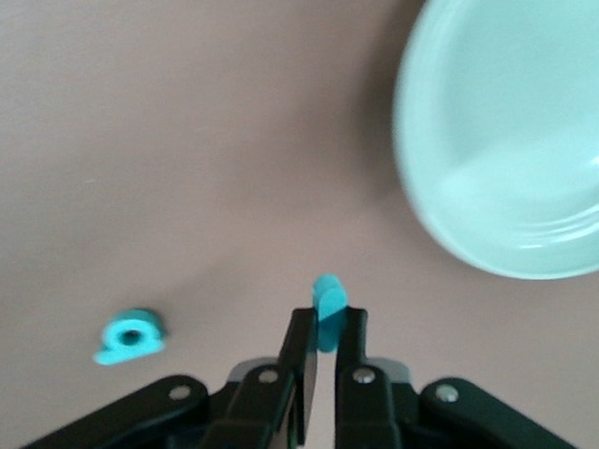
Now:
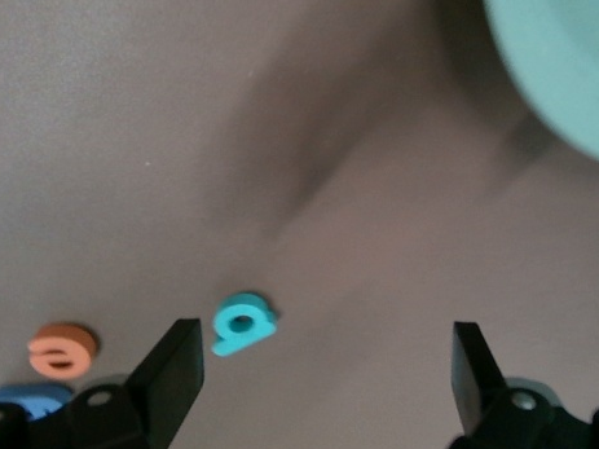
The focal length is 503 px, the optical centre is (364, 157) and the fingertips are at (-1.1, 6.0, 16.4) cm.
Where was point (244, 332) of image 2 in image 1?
[131, 345]
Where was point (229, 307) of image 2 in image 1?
[123, 321]
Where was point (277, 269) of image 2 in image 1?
[177, 292]
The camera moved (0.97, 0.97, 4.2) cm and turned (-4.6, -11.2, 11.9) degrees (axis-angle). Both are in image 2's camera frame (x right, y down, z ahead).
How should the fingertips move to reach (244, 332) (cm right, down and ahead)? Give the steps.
In image 1: (131, 345)
Lens distortion: small
With the camera's turn undone = (131, 345) rotated by (4.6, 11.2, -11.9) degrees = (281, 321)
Shift in x = 281 - 244 = 37 px
Pixels from centre = 281 - 364 = -83 px
Depth = (focal length * move right - pixels from centre * move ahead) / shift = (503 * 0.97 - (-83) * 4.2) / 37 = (487.91 - (-348.6)) / 37 = 836.51 / 37 = 22.6 cm
Right of the camera = (x - centre x) * depth / focal length = (244 - 364) * 22.6 / 503 = -5.4 cm
Down from the camera = (y - centre y) * depth / focal length = (332 - 157) * 22.6 / 503 = 7.9 cm
From the fingertips = (right, down, depth) - fingertips = (-5.4, 7.9, 22.6) - (-1.1, 6.0, 16.4) = (-4.3, 1.9, 6.2) cm
Would closing now pinch that exact spot? no
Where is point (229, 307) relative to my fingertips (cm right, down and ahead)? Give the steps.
In image 1: (123, 321)
Lens distortion: small
With the camera's turn undone = (123, 321) rotated by (4.6, 11.2, -11.9) degrees = (269, 301)
Shift in x = 269 - 229 = 40 px
Pixels from centre = 269 - 364 = -95 px
Depth = (focal length * move right - pixels from centre * move ahead) / shift = (503 * 0.97 - (-95) * 4.2) / 40 = (487.91 - (-399)) / 40 = 886.91 / 40 = 22.2 cm
Right of the camera = (x - centre x) * depth / focal length = (229 - 364) * 22.2 / 503 = -6.0 cm
Down from the camera = (y - centre y) * depth / focal length = (307 - 157) * 22.2 / 503 = 6.6 cm
From the fingertips = (right, down, depth) - fingertips = (-6.0, 6.6, 22.2) - (-1.1, 6.0, 16.4) = (-4.9, 0.6, 5.8) cm
Would closing now pinch that exact spot? no
